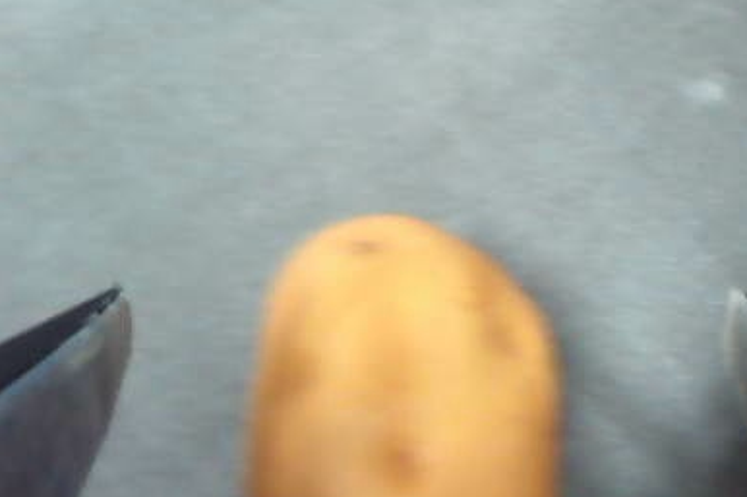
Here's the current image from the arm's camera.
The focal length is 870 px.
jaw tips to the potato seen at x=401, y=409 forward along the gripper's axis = 1.2 cm
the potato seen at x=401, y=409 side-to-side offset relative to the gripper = left 0.8 cm
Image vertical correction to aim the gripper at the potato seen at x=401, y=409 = down
